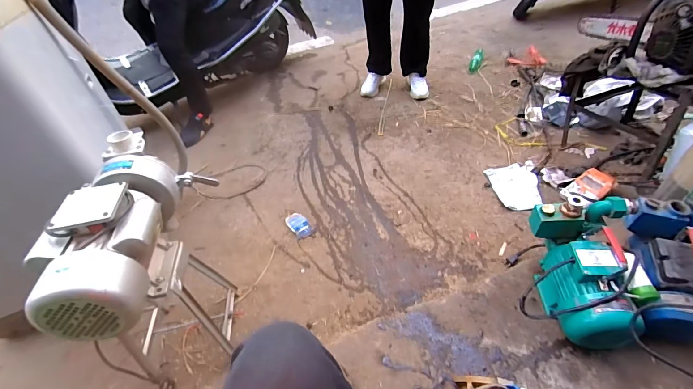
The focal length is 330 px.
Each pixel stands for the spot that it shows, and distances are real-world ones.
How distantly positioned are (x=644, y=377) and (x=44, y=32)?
5.412 ft

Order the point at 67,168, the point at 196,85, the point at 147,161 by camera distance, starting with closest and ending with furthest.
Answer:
the point at 147,161, the point at 67,168, the point at 196,85

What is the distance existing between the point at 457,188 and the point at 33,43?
134.8cm

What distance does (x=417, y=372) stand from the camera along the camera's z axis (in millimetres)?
748

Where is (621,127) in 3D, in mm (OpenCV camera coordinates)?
(1223, -299, 1489)

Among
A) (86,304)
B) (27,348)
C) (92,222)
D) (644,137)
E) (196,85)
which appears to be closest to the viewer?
(86,304)

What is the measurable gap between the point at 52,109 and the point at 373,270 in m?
0.963

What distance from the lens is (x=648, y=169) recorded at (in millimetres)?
1174

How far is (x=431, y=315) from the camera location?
0.829 m

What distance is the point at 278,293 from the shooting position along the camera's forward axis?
1067 mm

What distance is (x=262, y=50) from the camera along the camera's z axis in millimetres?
2047

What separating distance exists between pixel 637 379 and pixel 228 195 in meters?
1.395

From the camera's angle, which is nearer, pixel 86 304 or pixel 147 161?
pixel 86 304

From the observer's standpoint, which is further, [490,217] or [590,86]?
[590,86]

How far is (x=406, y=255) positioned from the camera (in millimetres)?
1104

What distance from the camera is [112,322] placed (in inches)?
22.79

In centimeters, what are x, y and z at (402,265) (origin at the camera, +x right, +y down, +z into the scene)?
(18.0, 22.9, 107.4)

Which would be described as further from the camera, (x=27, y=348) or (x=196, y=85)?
(x=196, y=85)

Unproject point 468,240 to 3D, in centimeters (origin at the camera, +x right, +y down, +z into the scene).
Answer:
(40.8, 15.5, 111.9)

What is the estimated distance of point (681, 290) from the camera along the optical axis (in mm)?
674

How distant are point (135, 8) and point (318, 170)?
1325 mm

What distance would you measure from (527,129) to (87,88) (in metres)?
1.747

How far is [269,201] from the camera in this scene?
54.44 inches
